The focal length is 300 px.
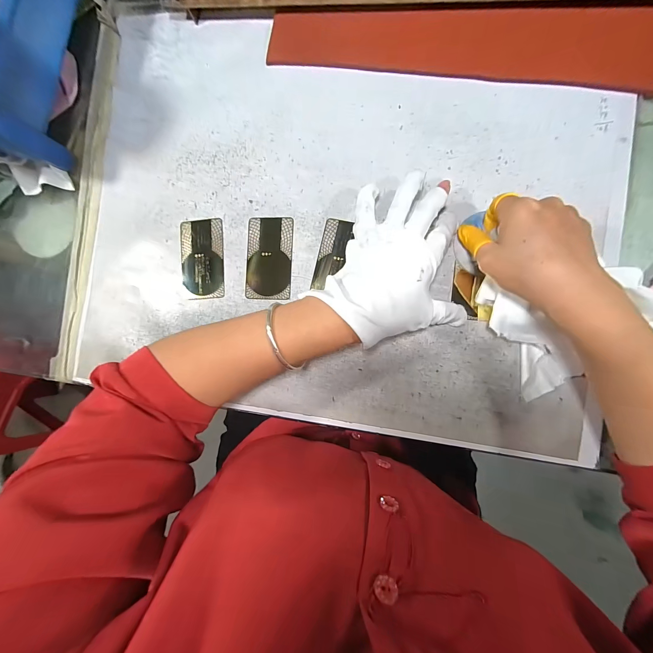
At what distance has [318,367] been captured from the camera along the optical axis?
30.4 centimetres

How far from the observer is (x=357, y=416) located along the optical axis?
297 millimetres

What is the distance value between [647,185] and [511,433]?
25.7cm

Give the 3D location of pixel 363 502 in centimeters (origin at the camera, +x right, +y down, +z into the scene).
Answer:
(2.3, 11.0, 18.9)

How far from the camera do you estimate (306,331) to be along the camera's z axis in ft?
0.759

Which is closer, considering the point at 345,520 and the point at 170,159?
the point at 345,520

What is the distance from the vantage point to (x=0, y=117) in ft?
0.924

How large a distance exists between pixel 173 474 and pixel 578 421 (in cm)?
34.0

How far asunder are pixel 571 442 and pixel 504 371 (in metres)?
0.082

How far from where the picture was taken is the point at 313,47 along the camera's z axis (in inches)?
12.44

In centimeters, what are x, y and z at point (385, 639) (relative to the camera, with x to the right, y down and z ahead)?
(2.6, 13.5, 13.0)

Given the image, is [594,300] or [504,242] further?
[504,242]

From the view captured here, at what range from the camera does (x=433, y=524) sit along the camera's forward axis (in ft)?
0.605

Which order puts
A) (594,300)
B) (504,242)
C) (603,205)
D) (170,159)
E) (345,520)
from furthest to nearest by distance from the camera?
(170,159) > (603,205) > (504,242) > (594,300) > (345,520)

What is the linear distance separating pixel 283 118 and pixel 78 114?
254 mm

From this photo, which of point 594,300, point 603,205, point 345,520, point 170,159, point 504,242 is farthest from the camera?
point 170,159

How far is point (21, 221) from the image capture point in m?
0.377

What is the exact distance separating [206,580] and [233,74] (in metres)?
0.442

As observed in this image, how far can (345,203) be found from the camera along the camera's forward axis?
0.307m

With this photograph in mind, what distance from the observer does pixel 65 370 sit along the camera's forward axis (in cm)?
35.6

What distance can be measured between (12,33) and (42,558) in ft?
1.424

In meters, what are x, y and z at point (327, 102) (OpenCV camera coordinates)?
(0.001, -0.233, 0.312)

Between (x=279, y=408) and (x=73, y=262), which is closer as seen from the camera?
(x=279, y=408)
